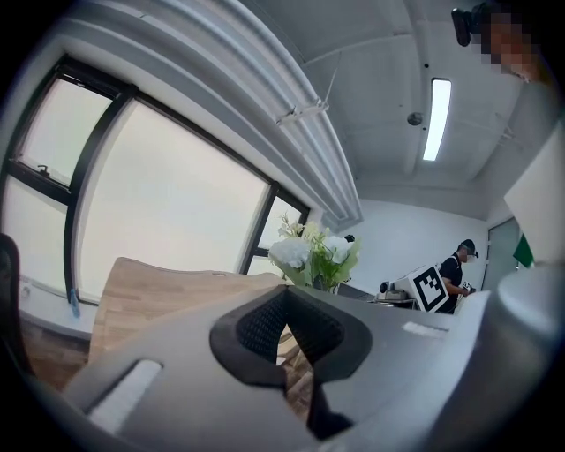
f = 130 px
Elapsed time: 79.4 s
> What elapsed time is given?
79.4 s
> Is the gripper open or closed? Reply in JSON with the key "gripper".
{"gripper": "open"}
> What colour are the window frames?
Black
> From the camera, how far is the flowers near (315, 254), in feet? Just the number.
0.6
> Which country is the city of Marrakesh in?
Marrakesh is in Morocco.
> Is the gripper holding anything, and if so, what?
No, it doesn't appear to be holding anything clearly visible between its fingers.
